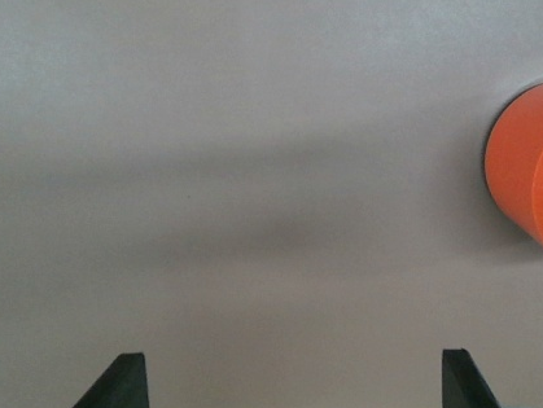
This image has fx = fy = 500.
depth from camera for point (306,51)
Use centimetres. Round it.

57

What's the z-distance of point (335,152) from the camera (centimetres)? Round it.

60

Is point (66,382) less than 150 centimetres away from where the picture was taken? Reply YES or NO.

YES

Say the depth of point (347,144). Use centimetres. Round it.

59

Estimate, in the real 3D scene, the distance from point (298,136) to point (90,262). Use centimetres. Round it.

32

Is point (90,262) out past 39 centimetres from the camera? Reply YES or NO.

YES

